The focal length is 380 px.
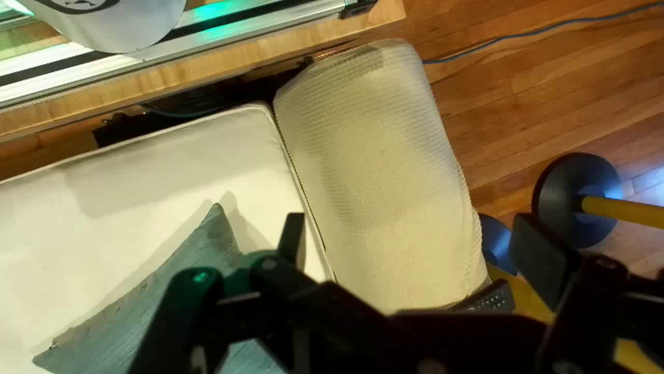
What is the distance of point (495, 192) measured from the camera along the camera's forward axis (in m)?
1.375

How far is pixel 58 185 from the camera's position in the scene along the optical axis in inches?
24.95

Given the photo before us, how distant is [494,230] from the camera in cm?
131.1

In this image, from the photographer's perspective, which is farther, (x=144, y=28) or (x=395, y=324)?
(x=144, y=28)

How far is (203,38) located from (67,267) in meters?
0.499

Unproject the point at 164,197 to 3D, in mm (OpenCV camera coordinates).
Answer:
(-299, 16, 670)

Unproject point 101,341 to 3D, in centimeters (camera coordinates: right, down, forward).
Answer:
(-35.3, 23.2, 57.8)

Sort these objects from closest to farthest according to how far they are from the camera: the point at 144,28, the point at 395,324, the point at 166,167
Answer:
1. the point at 395,324
2. the point at 144,28
3. the point at 166,167

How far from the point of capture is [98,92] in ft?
1.323

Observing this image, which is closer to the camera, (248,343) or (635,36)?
(248,343)

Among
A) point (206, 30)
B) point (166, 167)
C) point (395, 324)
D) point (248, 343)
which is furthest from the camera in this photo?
point (166, 167)

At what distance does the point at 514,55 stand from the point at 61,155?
4.699ft

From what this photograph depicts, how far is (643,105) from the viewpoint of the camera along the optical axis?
1423 mm

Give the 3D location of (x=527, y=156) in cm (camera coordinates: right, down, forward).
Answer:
(69.2, -11.4, 137.0)

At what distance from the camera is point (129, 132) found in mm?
882

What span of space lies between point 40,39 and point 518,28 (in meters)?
1.359

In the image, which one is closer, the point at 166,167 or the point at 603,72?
the point at 166,167

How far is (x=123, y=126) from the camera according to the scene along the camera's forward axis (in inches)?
35.62

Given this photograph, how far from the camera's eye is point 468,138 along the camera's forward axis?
4.352 feet

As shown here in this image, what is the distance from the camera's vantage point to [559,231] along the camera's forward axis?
4.557ft

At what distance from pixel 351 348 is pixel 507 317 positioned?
0.143 feet

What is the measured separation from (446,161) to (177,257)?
452 millimetres

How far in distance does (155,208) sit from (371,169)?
0.388 m
